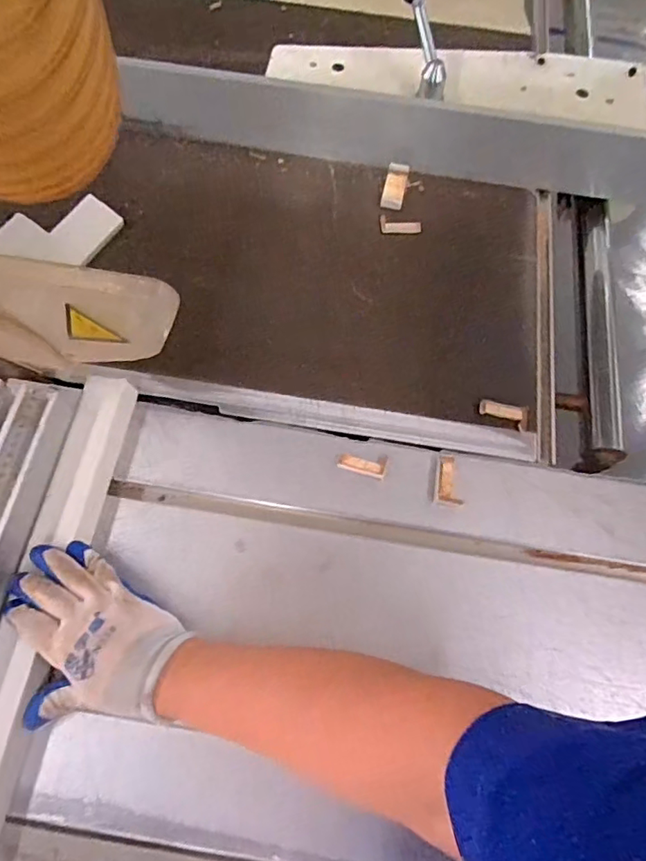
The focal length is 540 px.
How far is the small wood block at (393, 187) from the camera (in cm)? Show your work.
Opposite edges: (400, 164), (390, 210)
Actual size: about 6.2 cm
Size in the image = sqrt((400 - 390)^2 + (210 - 164)^2) = 47 px
Distance from the camera = focal length * actual size / size in the image = 540 * 6.2 / 47 = 71.2 cm
